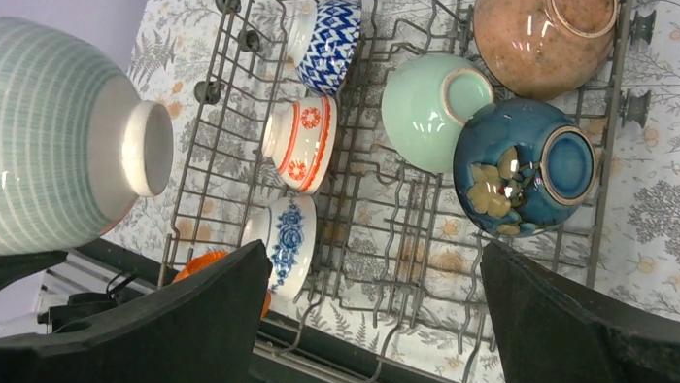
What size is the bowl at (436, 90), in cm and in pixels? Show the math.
Actual span ≈ 10.2 cm
Opposite edges: (401, 155), (459, 58)
Apparent span = √((459 - 401)² + (155 - 58)²) = 113 px
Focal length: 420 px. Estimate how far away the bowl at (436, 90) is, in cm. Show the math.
Depth = focal length × actual span / apparent span = 420 × 10.2 / 113 = 37.9 cm
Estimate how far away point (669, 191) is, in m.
0.37
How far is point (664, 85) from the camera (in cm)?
38.4
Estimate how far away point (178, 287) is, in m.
0.10
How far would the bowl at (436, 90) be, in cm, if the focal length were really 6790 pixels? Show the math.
Depth = focal length × actual span / apparent span = 6790 × 10.2 / 113 = 612.9 cm
